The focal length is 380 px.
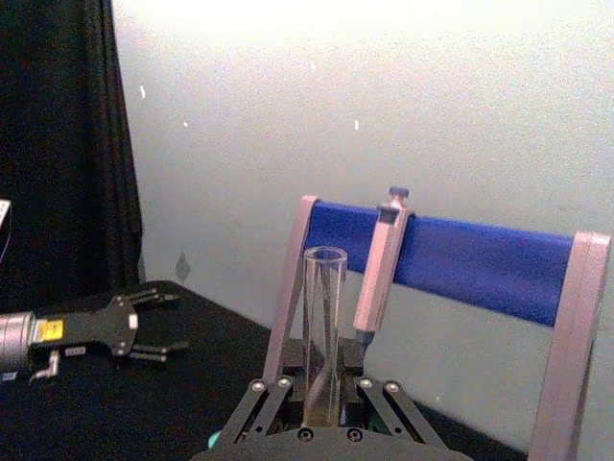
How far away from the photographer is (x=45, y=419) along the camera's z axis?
450mm

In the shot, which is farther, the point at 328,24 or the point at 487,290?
the point at 328,24

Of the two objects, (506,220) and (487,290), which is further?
(506,220)

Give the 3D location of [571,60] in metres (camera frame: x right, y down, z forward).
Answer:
(0.243, -0.156, 0.341)

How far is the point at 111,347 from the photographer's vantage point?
0.380 metres

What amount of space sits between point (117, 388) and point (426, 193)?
0.482 meters

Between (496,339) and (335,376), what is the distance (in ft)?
1.166

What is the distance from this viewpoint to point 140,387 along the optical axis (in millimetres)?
514

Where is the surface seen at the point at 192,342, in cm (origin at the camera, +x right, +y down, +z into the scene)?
(-19.0, 18.9, 63.8)

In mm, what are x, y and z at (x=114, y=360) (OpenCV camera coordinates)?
(-193, 132, 382)

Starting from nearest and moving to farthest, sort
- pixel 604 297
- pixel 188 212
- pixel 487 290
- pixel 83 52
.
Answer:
1. pixel 487 290
2. pixel 604 297
3. pixel 188 212
4. pixel 83 52

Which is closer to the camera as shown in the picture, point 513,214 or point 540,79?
point 540,79

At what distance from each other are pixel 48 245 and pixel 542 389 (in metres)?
1.038

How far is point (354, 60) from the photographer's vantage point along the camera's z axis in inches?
19.40

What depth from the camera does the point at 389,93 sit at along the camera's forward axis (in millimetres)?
467

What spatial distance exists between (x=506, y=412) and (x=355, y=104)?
416mm

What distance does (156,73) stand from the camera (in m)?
0.826

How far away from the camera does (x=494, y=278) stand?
0.300 meters

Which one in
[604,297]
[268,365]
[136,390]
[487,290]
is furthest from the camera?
[136,390]

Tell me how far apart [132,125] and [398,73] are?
2.395 feet

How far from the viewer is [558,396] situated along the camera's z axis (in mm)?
262

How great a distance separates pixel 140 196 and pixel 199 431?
690mm

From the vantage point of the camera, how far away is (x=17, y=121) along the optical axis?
0.850 m
